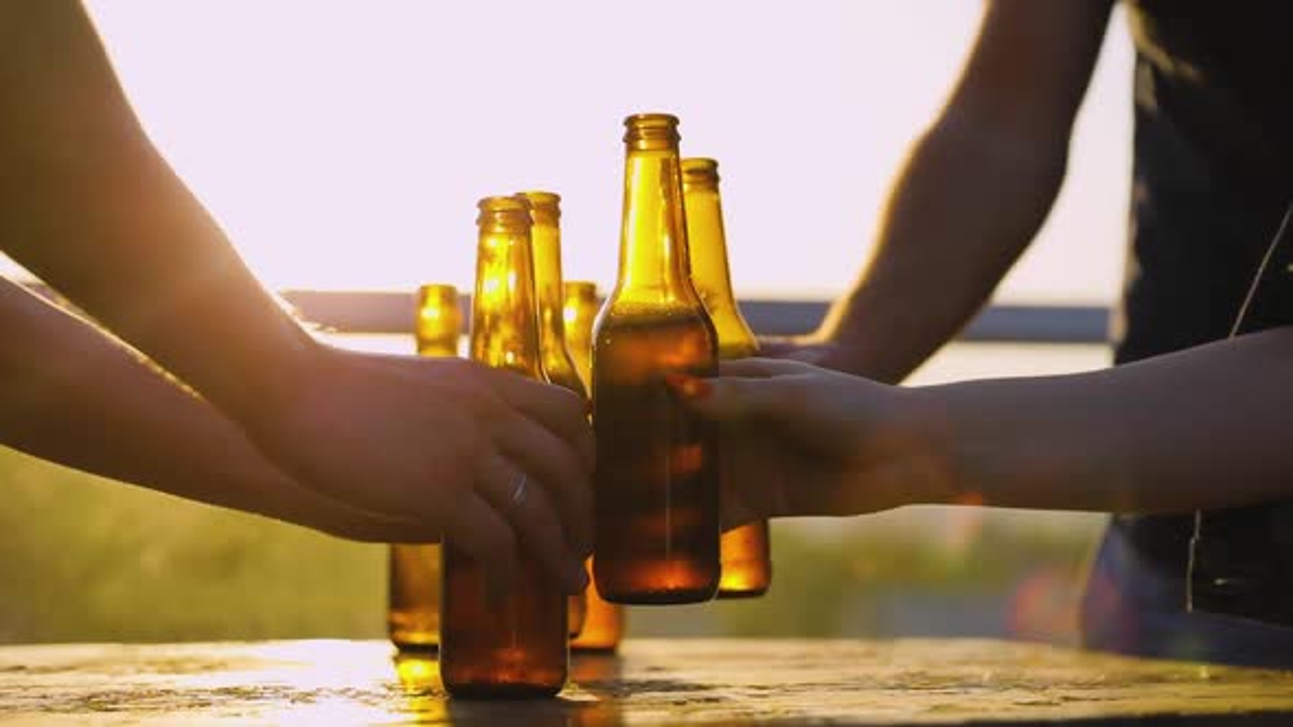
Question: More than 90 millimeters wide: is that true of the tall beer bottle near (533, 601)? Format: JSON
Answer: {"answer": false}

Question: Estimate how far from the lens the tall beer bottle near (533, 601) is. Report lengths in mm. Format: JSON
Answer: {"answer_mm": 1101}

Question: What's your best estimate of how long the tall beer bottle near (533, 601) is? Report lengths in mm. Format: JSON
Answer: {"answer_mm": 230}

